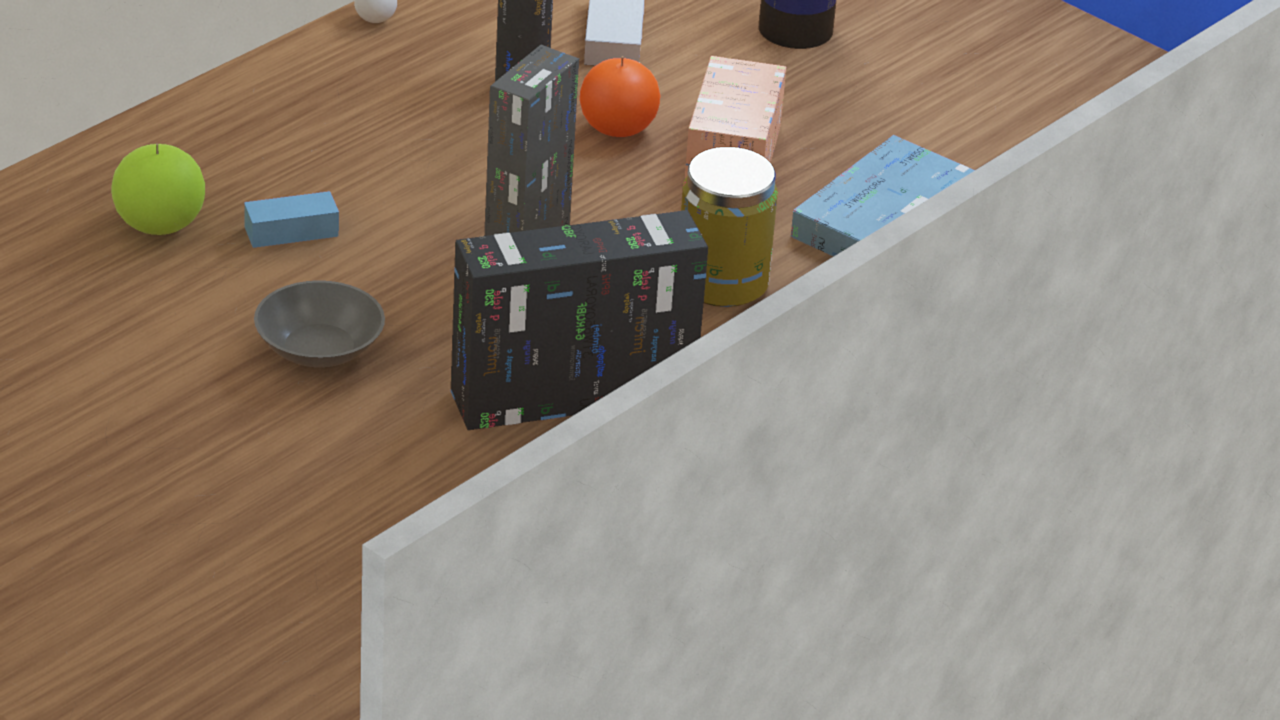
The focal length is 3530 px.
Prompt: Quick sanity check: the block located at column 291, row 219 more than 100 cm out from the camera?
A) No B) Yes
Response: B

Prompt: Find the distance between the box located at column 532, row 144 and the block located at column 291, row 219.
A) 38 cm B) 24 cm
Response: B

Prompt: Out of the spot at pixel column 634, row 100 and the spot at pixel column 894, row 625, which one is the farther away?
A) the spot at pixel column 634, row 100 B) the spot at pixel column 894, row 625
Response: A

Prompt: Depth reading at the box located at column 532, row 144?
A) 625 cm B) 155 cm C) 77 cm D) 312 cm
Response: D

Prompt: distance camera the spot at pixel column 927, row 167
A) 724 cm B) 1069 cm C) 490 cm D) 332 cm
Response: D

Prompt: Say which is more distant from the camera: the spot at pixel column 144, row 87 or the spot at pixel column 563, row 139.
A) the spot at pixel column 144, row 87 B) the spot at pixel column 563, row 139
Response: A

